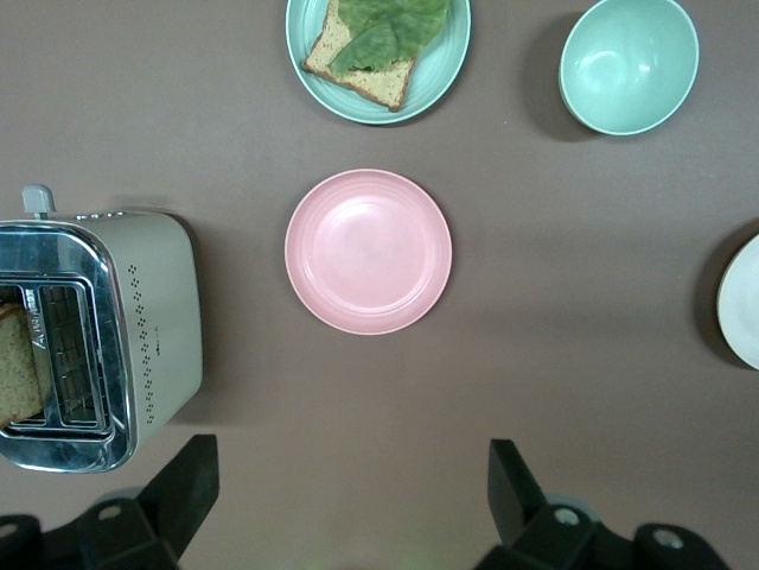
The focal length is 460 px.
In 3D, how far are the fingertips from the plate at pixel (368, 242)? Reply in plain English.
Answer:
Something like 41.6 cm.
